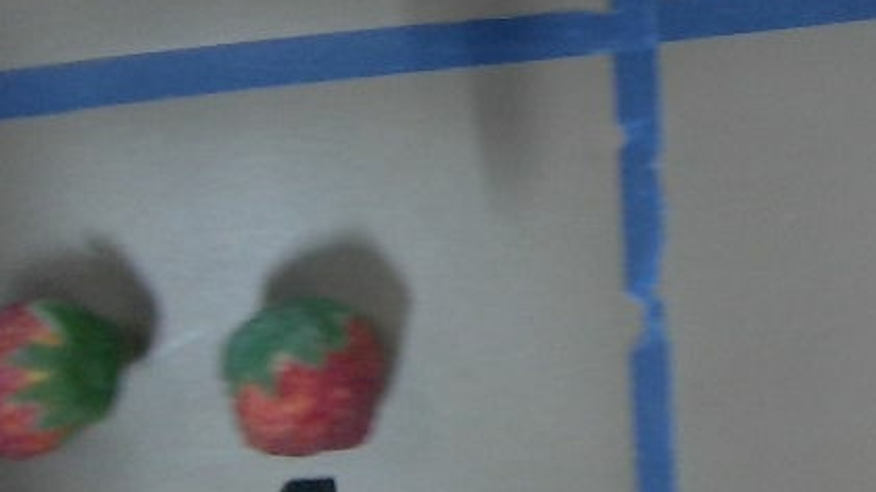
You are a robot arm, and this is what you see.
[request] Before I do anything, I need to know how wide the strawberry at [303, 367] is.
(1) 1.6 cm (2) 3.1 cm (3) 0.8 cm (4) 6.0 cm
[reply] (2)
